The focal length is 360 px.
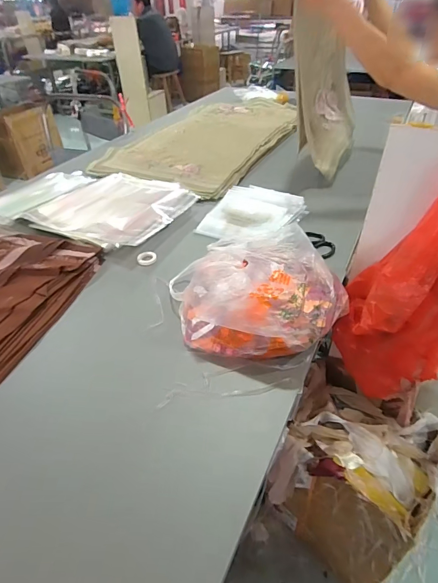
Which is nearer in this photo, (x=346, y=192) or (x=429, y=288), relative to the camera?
(x=429, y=288)

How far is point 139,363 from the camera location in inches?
27.26

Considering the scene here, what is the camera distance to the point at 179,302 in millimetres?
803

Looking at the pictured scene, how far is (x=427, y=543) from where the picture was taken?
3.373ft

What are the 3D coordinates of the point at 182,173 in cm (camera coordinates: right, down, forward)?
(-13.0, -42.0, 128.5)

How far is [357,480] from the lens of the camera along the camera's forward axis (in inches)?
29.34

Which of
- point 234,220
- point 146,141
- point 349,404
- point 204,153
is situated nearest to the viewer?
point 349,404

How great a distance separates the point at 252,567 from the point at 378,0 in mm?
1768

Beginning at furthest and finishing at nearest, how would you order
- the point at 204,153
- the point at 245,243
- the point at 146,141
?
the point at 146,141 → the point at 204,153 → the point at 245,243

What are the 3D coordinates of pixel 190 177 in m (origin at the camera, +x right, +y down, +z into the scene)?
(-0.099, -0.398, 1.261)

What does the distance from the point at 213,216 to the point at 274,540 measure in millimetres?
965

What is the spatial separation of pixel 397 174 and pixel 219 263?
0.371m

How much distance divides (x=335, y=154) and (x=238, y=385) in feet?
3.315

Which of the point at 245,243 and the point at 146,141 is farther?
the point at 146,141

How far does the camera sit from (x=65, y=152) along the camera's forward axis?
196.9cm

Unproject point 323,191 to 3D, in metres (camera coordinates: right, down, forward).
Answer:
(0.344, -0.330, 1.189)

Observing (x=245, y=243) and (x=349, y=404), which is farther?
(x=349, y=404)

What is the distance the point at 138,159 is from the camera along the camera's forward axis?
4.571ft

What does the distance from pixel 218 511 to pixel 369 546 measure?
0.427 meters

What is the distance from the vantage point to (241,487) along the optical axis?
625 mm

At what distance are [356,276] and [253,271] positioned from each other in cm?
25.0

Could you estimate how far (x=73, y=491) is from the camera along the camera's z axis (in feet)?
1.839

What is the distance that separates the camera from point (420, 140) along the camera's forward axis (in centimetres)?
61.6
